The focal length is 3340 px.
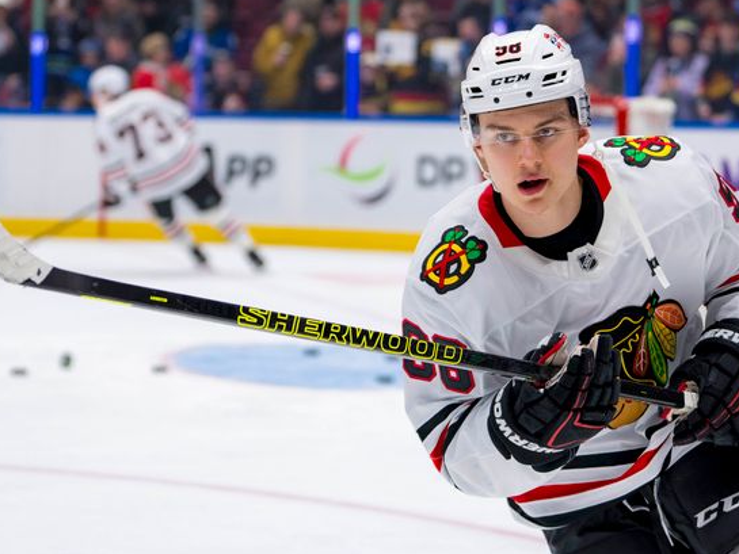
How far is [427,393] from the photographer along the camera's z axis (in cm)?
428

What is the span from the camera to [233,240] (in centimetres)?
1782

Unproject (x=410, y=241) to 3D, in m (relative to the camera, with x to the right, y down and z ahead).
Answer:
(0.25, -0.21, 20.17)

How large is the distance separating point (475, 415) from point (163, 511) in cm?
378

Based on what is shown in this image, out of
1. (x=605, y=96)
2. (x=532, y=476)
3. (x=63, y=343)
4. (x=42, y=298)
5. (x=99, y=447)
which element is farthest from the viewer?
(x=605, y=96)

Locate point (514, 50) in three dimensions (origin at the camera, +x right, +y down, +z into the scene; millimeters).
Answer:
(185, -289, 4269)

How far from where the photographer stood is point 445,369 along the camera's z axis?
4238 mm

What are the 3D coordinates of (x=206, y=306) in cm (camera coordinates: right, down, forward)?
(-20, 4, 417)

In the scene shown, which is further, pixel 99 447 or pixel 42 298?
pixel 42 298

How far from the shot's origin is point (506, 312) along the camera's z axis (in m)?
4.35

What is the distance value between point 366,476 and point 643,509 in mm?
4029

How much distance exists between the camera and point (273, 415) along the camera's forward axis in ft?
33.7

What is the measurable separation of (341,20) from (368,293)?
408 cm

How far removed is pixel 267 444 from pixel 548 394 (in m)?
5.50

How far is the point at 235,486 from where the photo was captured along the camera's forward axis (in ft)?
27.5

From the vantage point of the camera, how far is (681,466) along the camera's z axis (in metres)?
4.54

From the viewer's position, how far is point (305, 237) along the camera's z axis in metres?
20.7

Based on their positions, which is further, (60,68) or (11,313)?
(60,68)

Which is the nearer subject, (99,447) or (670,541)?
(670,541)

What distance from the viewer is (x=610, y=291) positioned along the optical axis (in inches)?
174

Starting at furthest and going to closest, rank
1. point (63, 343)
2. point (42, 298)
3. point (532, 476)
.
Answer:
point (42, 298)
point (63, 343)
point (532, 476)

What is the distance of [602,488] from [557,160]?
500 millimetres

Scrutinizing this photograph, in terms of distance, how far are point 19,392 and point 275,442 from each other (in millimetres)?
1676
